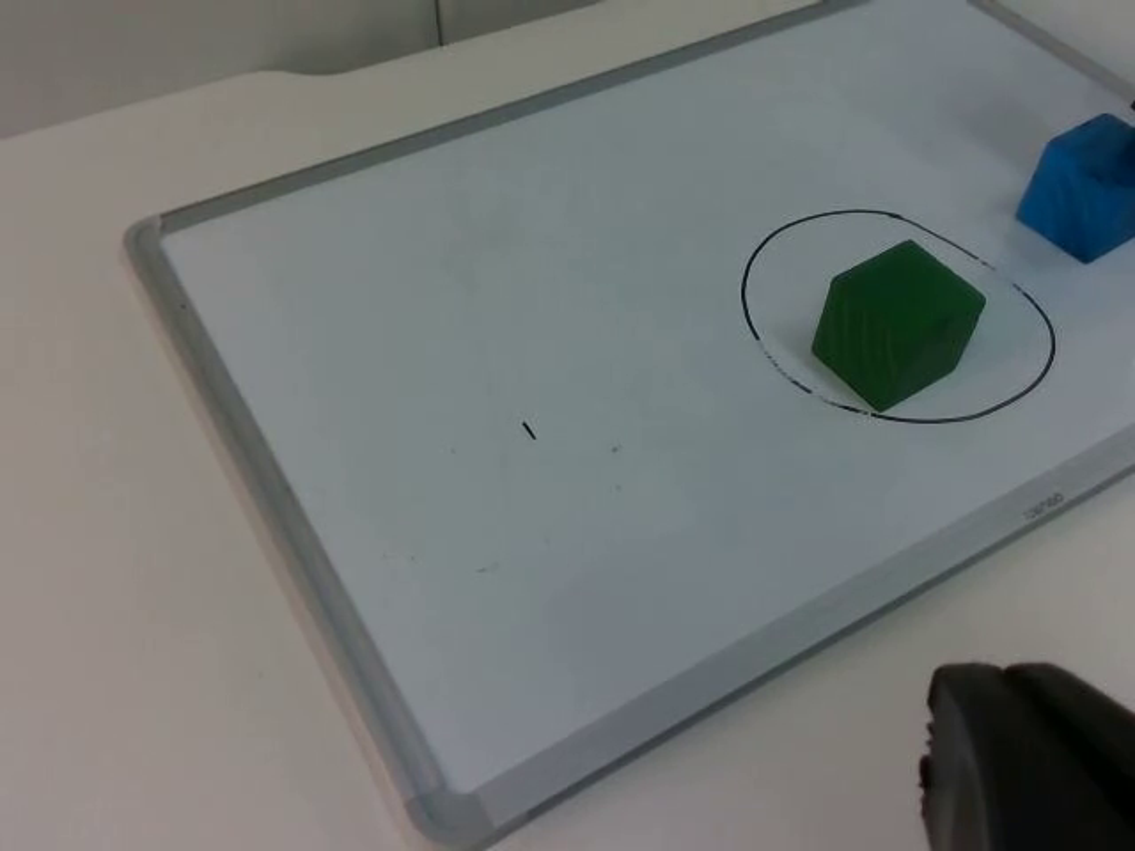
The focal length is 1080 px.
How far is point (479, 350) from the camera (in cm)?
53.7
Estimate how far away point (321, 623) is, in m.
0.438
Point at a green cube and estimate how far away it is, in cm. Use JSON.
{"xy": [896, 323], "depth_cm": 47.8}
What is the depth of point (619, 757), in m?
0.402
